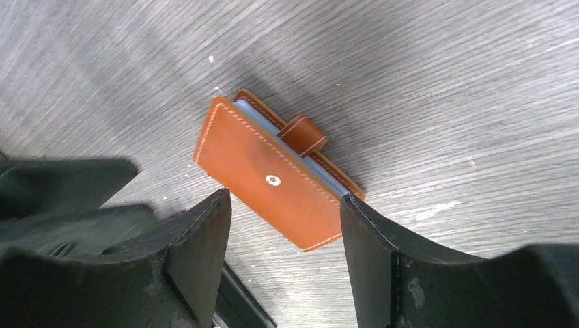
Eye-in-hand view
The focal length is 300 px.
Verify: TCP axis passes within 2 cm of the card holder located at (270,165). Yes
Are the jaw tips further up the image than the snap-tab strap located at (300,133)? No
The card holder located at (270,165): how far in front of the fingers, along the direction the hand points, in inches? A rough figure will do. 1 in
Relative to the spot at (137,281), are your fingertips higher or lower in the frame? Higher
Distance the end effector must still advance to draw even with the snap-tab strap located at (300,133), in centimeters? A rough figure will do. 4 cm
